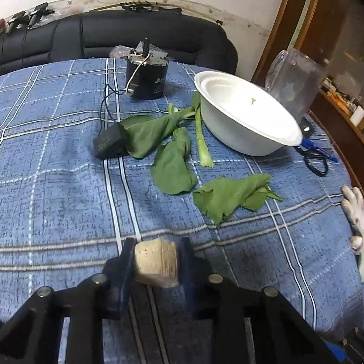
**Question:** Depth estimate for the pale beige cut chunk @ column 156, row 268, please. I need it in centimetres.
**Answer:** Approx. 8.9 cm.

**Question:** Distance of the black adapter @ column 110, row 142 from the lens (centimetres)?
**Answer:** Approx. 15.1 cm.

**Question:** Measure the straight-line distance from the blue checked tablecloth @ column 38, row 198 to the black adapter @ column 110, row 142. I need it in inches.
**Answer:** Approx. 3.1 in.

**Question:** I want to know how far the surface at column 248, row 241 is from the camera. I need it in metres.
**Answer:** Approx. 0.149 m.

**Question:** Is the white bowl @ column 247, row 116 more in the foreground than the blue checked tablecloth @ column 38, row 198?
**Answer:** No.

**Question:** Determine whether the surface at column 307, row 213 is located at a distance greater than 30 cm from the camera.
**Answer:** No.

